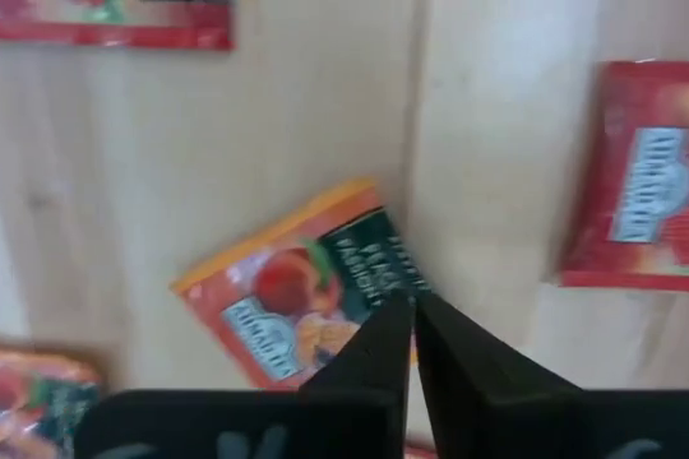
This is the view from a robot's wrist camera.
Compute the x-y correction (tool frame, no approach) needed to point the gripper at the red strawberry sachet seen at column 678, row 225. Answer: 0.08 meters to the right / 0.02 meters up
Distance of the red strawberry sachet seen at column 678, row 225 from the lens? Answer: around 0.12 meters
